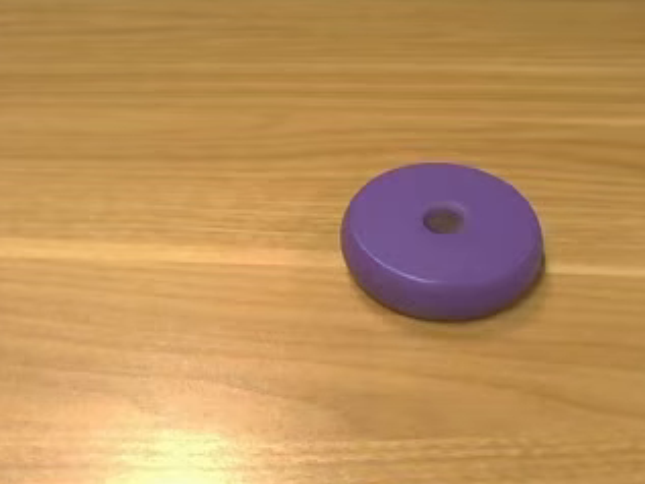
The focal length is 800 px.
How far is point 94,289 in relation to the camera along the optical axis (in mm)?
303

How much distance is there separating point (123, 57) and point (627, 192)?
27.0cm

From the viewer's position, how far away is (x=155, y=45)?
17.62 inches

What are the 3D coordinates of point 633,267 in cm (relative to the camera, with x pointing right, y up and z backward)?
(12.2, -1.0, -30.7)

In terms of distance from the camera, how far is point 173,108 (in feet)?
1.305

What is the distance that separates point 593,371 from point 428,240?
74mm

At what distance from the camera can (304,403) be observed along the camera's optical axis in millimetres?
261

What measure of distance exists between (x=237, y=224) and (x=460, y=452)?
0.136 m

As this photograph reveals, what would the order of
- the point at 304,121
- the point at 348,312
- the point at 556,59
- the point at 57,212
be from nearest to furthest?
1. the point at 348,312
2. the point at 57,212
3. the point at 304,121
4. the point at 556,59

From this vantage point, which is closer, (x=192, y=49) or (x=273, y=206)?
(x=273, y=206)

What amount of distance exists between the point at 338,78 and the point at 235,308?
17.1 cm

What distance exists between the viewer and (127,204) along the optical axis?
0.341 metres

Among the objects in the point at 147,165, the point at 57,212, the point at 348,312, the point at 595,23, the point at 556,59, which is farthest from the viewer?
the point at 595,23

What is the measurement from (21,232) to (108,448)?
0.389 feet

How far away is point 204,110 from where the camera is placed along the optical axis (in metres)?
0.396

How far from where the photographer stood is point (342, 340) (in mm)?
282

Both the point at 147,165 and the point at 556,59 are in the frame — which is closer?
the point at 147,165

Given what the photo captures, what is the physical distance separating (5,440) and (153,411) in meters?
0.046

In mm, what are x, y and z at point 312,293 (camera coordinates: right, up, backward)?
(-4, -20, -299)

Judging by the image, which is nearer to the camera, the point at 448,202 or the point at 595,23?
the point at 448,202

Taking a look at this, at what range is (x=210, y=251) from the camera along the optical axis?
318mm

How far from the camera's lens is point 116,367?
0.273 meters

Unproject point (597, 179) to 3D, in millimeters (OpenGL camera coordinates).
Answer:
(122, 28, -350)
